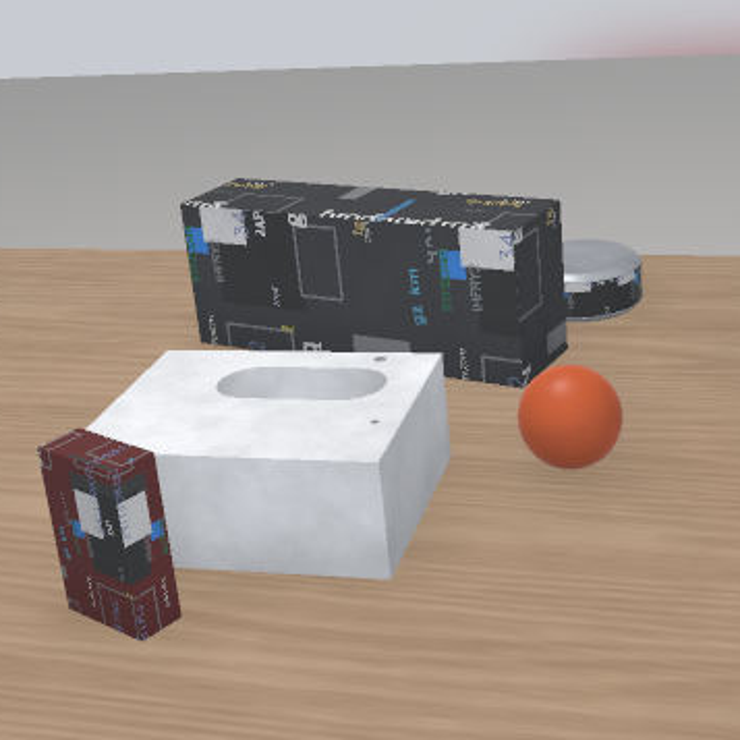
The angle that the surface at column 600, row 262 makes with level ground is 1°.
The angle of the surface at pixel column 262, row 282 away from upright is 0°.
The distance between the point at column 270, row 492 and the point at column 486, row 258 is 9.7 inches.
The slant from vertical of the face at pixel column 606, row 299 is 0°.
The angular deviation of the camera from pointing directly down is 68°.
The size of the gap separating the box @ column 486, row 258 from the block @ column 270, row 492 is 3.9 inches.
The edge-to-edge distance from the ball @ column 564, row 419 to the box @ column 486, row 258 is 3.2 inches.
